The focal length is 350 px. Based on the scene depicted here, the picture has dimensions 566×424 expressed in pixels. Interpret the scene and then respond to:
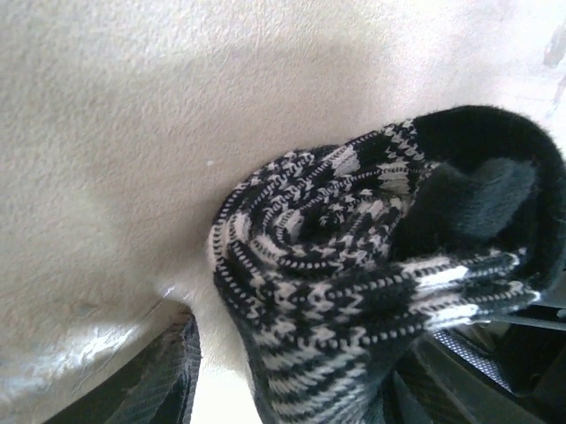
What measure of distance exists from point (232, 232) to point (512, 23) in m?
0.169

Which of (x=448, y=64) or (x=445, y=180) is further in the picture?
(x=448, y=64)

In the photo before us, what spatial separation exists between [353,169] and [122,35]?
0.061m

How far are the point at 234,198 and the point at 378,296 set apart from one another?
42mm

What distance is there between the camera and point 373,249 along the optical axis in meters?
0.074

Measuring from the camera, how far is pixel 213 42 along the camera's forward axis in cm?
7.4

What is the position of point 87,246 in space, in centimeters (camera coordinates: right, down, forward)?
(-4.0, 0.8, 7.1)

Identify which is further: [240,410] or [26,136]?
[240,410]

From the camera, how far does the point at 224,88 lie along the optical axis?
79 mm

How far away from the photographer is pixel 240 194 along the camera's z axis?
87mm

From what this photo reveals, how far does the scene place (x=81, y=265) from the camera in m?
0.072

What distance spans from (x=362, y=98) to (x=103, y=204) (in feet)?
0.267

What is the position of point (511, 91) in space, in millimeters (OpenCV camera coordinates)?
(126, -64, 184)

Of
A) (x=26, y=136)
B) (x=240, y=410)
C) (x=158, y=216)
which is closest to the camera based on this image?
(x=26, y=136)

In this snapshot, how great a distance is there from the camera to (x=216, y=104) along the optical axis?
79 millimetres

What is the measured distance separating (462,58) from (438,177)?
0.099m

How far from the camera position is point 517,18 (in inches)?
6.27

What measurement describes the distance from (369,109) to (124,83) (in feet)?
0.254

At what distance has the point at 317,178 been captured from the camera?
0.304 feet

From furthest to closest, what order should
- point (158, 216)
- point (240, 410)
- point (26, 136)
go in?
1. point (240, 410)
2. point (158, 216)
3. point (26, 136)

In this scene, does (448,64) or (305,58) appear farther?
(448,64)

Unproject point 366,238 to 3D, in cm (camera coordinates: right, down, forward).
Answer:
(1.9, 0.6, 7.6)

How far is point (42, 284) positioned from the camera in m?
0.068
